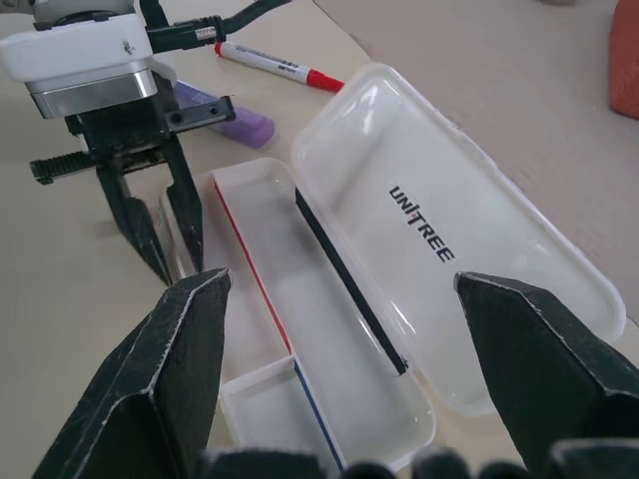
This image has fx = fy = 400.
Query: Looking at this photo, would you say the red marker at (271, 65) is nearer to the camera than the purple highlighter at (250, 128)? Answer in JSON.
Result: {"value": false}
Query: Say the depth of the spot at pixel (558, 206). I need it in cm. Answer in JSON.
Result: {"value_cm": 28.9}
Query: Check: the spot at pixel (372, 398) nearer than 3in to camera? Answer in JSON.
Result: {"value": false}
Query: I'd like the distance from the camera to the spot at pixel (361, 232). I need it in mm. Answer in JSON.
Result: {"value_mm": 238}
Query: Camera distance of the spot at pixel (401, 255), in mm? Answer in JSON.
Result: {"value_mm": 216}
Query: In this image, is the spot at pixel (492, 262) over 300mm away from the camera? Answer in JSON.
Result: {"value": false}
